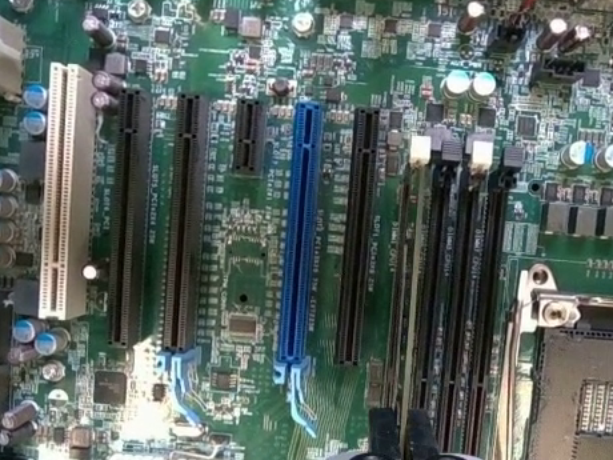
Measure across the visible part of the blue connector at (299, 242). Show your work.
Real size ≈ 9.2 cm
Opposite edges: (290, 369), (310, 100)
Size in pixels = √((310 - 290)² + (369 - 100)²) = 270 px
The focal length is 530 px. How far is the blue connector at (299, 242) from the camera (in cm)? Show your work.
Distance from the camera = focal length × real size / size in pixels = 530 × 9.2 / 270 = 18.1 cm
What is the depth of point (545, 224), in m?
0.186
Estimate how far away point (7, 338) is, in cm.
18.6
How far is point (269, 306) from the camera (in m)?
0.191
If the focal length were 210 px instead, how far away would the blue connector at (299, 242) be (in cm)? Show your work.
Distance from the camera = focal length × real size / size in pixels = 210 × 9.2 / 270 = 7.2 cm
